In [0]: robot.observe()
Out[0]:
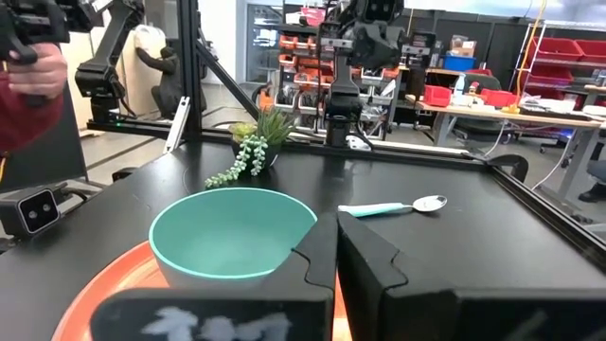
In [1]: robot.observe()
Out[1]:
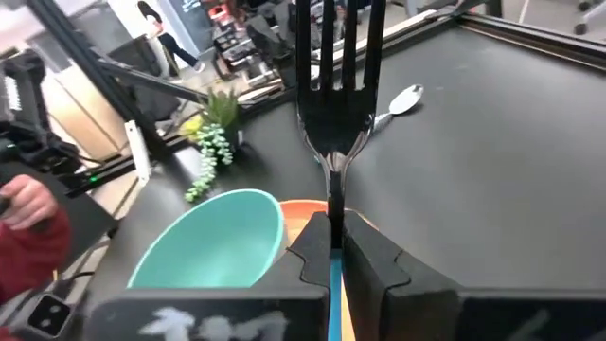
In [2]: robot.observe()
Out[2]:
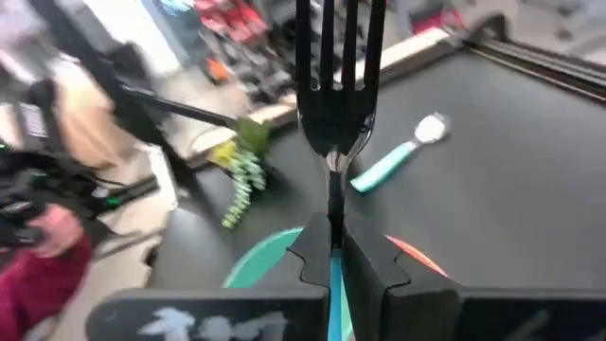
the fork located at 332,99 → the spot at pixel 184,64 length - 4.87 metres
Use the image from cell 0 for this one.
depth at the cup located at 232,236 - 0.33 metres
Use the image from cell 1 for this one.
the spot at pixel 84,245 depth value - 2.24 metres
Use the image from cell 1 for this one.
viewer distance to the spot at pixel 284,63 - 0.65 metres
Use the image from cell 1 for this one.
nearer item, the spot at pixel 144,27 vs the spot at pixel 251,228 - the spot at pixel 251,228
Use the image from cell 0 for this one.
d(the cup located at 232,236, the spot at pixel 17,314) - 0.19 metres
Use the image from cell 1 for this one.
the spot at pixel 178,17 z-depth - 4.13 metres
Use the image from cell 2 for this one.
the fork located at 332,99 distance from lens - 0.10 metres
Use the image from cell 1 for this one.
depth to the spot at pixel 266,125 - 0.63 metres
